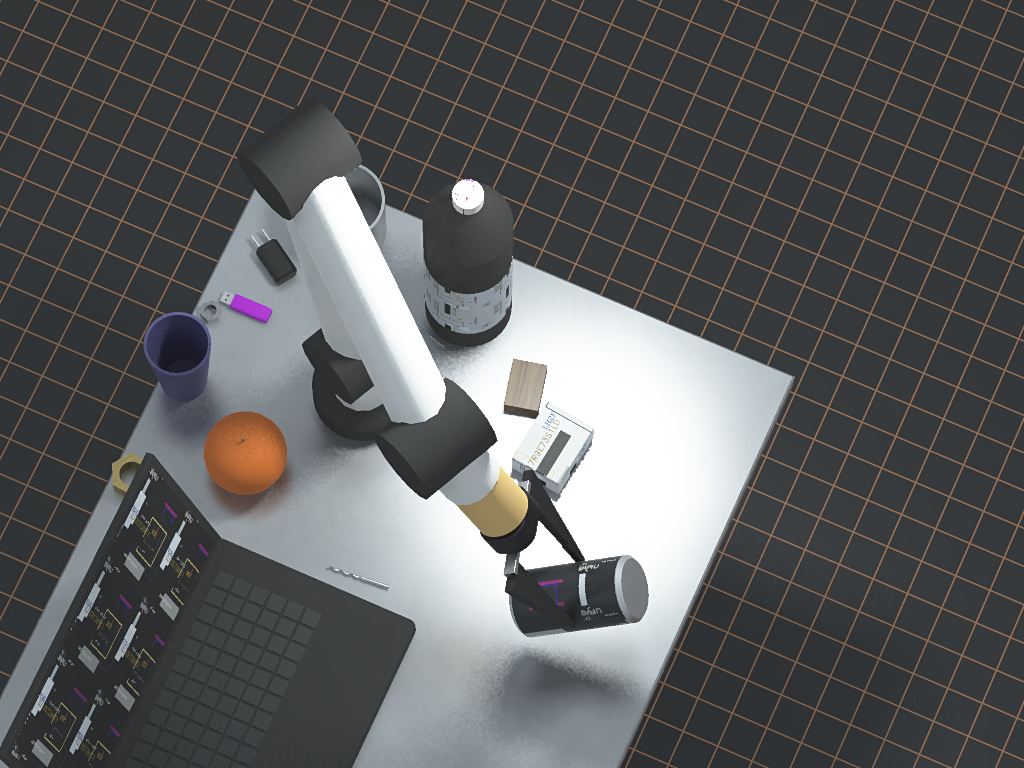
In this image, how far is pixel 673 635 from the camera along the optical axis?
4507mm

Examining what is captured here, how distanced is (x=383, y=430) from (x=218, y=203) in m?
1.230

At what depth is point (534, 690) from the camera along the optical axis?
4.488m

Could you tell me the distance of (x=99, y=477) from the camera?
5.238 m

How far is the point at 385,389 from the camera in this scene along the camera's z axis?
415.4cm

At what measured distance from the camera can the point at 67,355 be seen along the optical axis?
17.343 feet

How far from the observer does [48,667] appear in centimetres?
428.5

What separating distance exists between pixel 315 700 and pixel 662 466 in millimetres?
422

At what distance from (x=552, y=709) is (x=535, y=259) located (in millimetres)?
967

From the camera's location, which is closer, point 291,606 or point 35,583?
point 291,606

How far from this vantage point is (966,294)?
531.9cm

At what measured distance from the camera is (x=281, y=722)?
446.3 cm

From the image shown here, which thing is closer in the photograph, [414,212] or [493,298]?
[493,298]

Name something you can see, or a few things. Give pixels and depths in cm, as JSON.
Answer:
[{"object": "block", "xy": [525, 387], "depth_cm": 457.1}, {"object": "can", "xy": [587, 595], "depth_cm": 435.3}]

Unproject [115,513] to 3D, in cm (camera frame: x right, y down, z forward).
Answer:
(-39.5, 12.9, 454.4)

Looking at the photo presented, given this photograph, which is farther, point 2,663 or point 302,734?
point 2,663

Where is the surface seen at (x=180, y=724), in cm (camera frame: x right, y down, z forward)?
(-32.4, 33.3, 446.1)

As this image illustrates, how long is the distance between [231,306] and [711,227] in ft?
2.970
